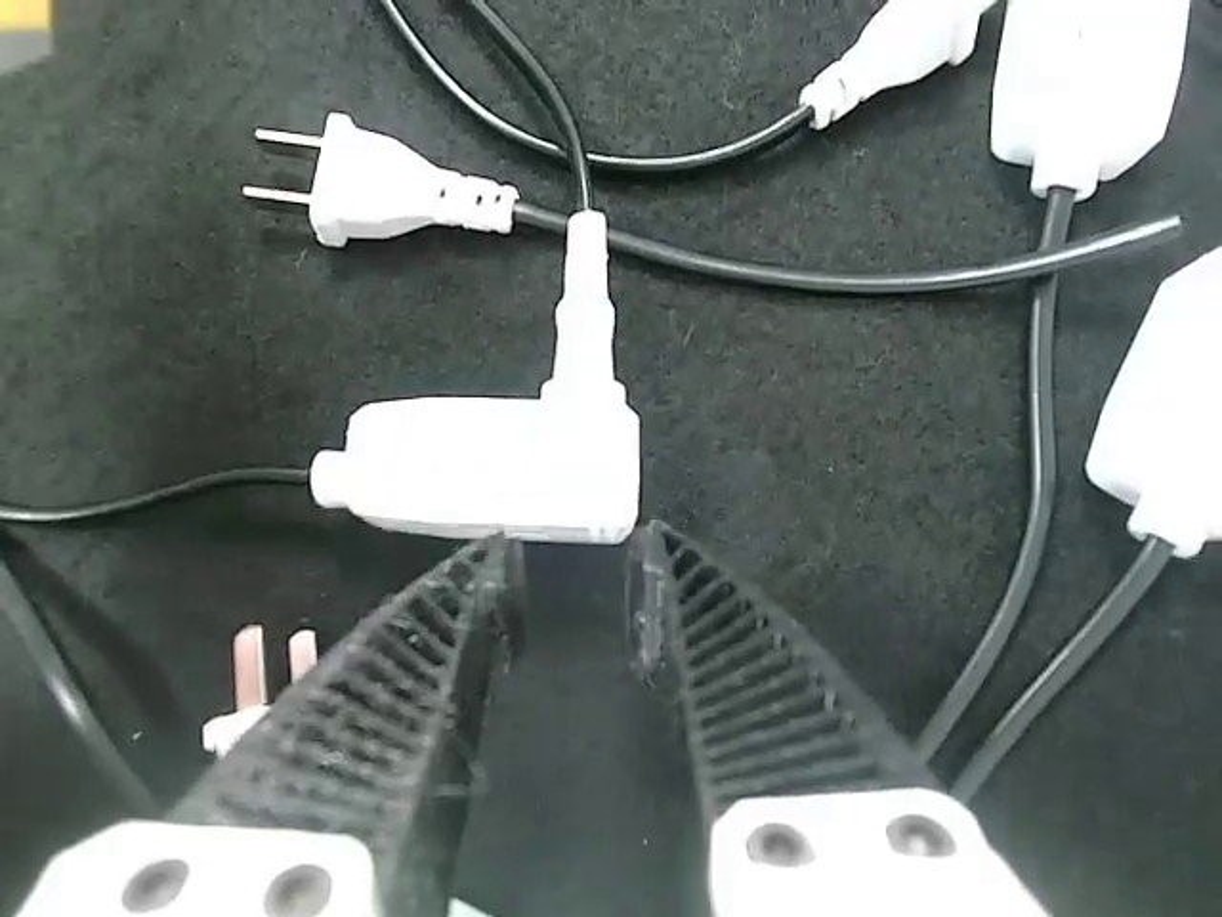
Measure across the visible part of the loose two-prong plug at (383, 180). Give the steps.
Actual size ≈ 2.1 cm
Endpoints: (358, 240), (400, 141)
Size in pixels = √((400 - 358)² + (240 - 141)²) = 108 px
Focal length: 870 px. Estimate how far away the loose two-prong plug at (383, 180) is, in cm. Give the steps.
Depth = focal length · actual size / size in pixels = 870 · 2.1 / 108 = 16.9 cm
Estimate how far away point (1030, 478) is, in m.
0.169
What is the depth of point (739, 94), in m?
0.185
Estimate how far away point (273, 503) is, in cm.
16.9
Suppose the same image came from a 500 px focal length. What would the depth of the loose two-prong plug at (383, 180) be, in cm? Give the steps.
Depth = focal length · actual size / size in pixels = 500 · 2.1 / 108 = 9.7 cm
